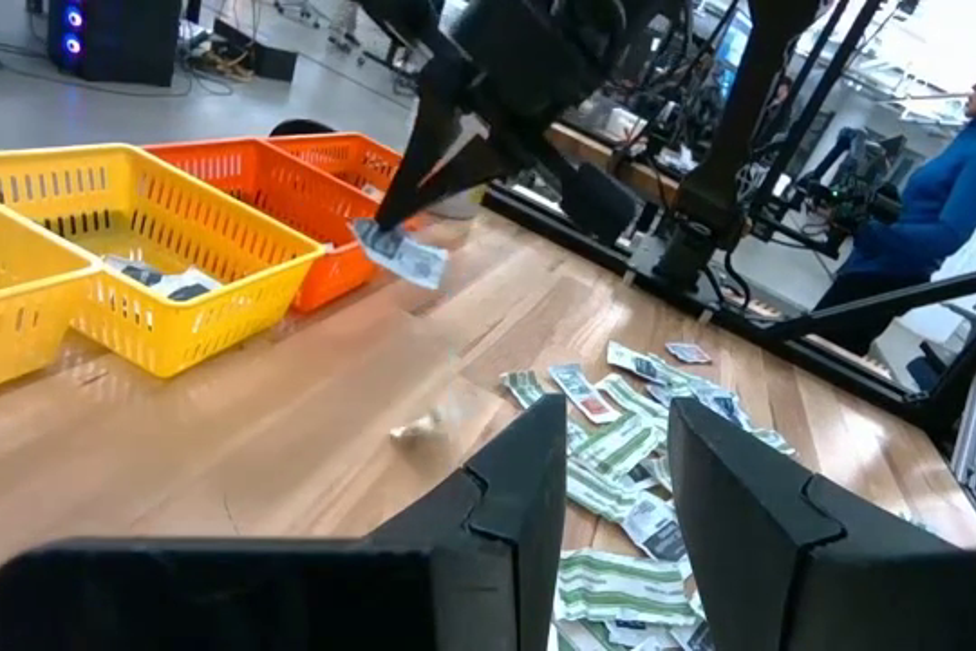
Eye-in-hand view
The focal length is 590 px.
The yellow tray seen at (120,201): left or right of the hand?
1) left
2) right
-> 1
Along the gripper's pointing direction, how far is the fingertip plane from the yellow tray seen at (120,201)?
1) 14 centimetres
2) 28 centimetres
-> 2
